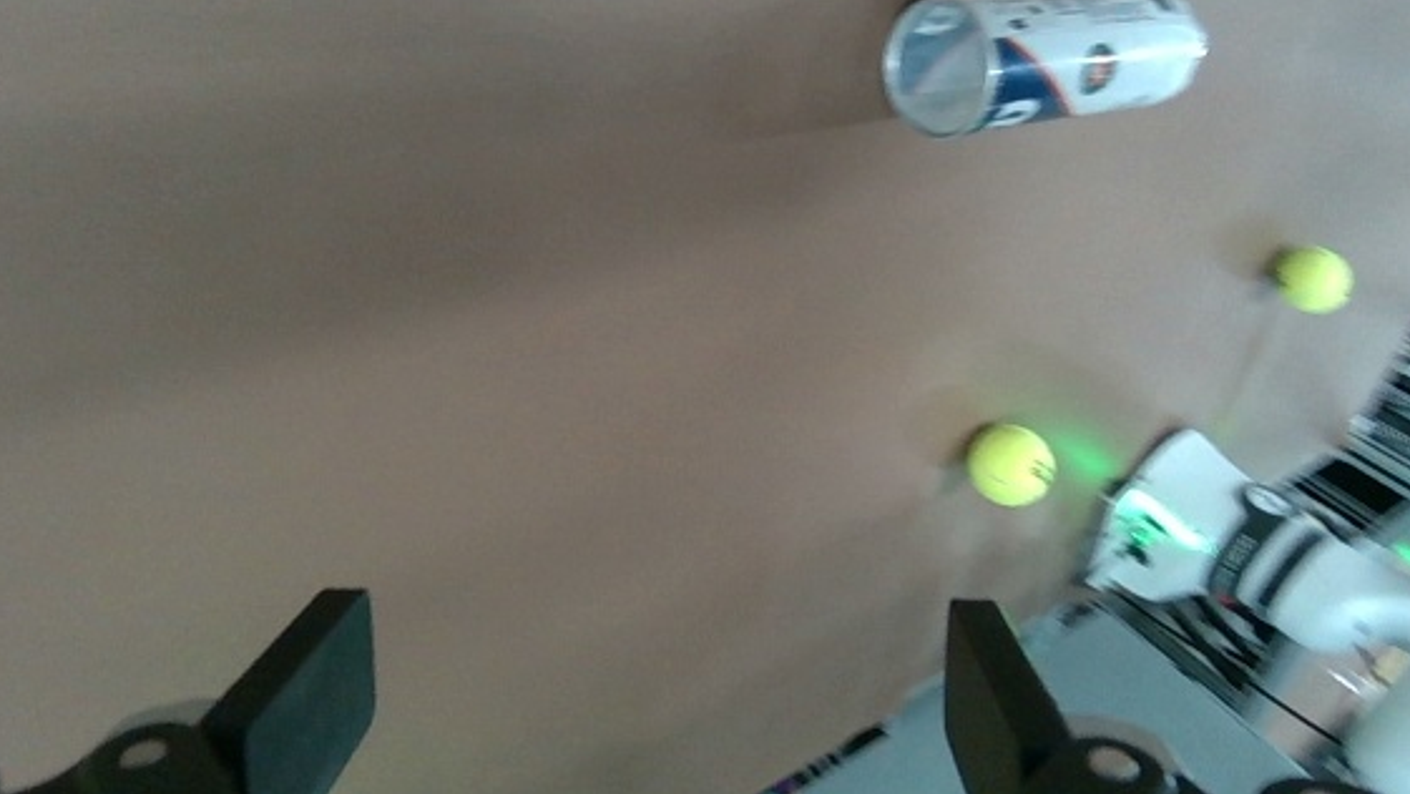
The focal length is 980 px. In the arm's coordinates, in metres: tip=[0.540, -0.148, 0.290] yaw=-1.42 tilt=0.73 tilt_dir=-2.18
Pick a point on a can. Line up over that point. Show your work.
Can: pixel (973, 61)
Where the gripper would land: (278, 114)
Offset right in the picture ≈ 0.333 m
Offset up in the picture ≈ -0.036 m, after correcting for the viewing angle (in raw pixels, the point is above the landing spot)
Picture right, in the arm's axes = (cos(yaw), sin(yaw)) = (cos(-1.42), sin(-1.42)) = (0.150, -0.989)
Picture up, in the arm's axes = (-sin(yaw), cos(yaw)) = (0.989, 0.150)
Move = offset right × picture right + offset up × picture up = 0.333 × (0.150, -0.989) + (-0.036) × (0.989, 0.150) = (0.014, -0.335) m
New position = tip + move = (0.540, -0.148) + (0.014, -0.335) = (0.554, -0.483) m
Distance to move = √(0.014² + (-0.335)²) = 0.335 m
Lined up already (within 0.02 m)? 0.335 ≥ 0.02, so no
